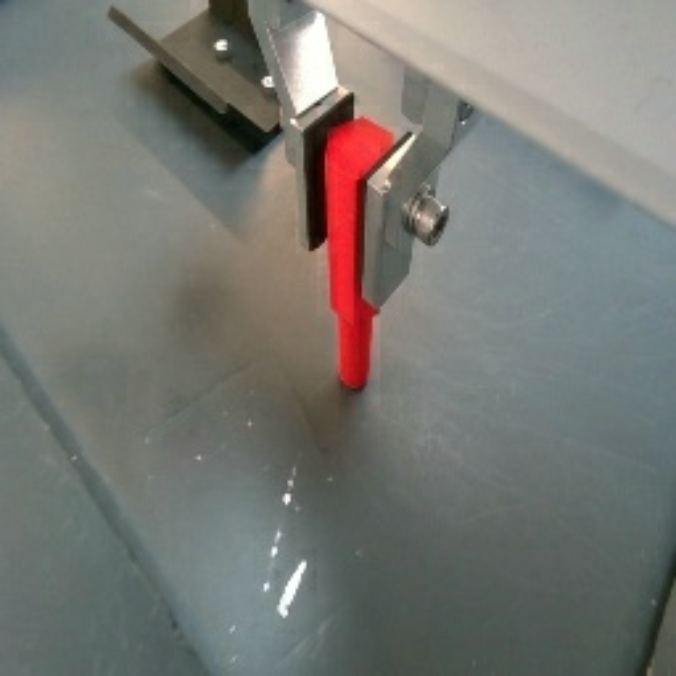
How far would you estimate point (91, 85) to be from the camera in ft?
0.989

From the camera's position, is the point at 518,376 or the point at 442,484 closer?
the point at 442,484

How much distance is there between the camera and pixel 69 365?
210mm

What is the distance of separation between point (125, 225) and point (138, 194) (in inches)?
0.80

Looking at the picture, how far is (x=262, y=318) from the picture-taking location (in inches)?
8.74

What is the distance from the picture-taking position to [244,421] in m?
0.199

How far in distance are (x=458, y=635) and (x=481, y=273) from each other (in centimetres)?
14.2

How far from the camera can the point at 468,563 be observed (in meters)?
0.174

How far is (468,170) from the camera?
0.881ft

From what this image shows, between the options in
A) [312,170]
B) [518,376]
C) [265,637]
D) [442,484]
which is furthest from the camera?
[518,376]

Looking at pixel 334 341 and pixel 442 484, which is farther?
pixel 334 341

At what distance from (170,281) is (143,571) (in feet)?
0.379

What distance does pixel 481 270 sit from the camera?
0.236m

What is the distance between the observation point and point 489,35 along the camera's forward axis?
6.7cm

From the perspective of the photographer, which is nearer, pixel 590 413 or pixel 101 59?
pixel 590 413

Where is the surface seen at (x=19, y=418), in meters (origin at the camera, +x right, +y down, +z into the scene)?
(-0.141, 0.027, 0.185)

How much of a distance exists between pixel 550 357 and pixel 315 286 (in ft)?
0.419

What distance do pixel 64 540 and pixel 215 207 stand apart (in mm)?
156

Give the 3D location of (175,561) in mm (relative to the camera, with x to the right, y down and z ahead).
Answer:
(-65, 71, 173)

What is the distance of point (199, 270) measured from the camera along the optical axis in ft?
0.769

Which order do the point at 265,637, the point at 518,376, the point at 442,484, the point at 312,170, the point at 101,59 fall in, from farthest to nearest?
the point at 101,59 > the point at 518,376 > the point at 442,484 > the point at 265,637 > the point at 312,170

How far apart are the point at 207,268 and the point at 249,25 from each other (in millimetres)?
164

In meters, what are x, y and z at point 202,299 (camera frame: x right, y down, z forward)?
(-0.071, -0.016, 0.227)
